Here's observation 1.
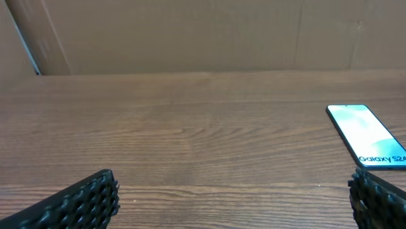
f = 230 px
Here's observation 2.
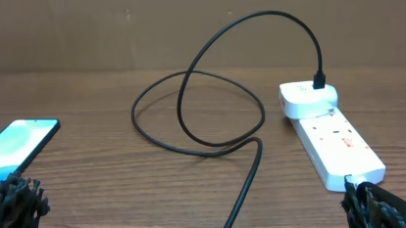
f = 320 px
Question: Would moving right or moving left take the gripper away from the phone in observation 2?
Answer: Right

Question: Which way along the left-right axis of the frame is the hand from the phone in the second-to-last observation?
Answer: Left

